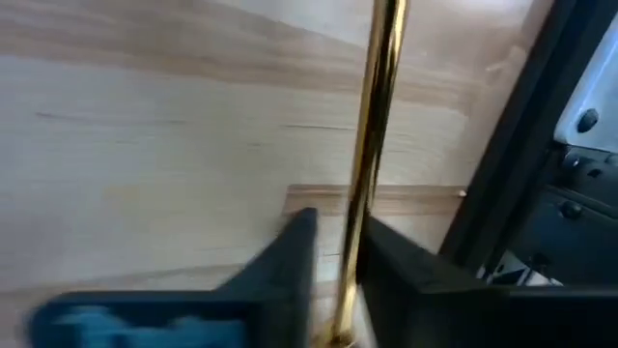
> Range to the spot at pixel 356,104 (centimetres)? No need to be exact. Number only.
9
> depth of the spot at pixel 137,188
Answer in centimetres. No need to be exact. Number only.
7
> the depth at the spot at pixel 484,158 (centimetres)? No need to be exact. Number only.
13
> Could you estimate how far the spot at pixel 522,40 is from the camera (centimetres)? No need to be exact. Number only.
11
> What's the z-distance of the spot at pixel 234,132 from the camera (centimetres)? No need to be exact. Number only.
7
> From this vantage point, how far off is the spot at pixel 350,45 (centimetres)? No need to be exact. Number only.
8
> what is distance of the spot at pixel 210,200 to the camera
Answer in centimetres. No need to be exact. Number only.
8
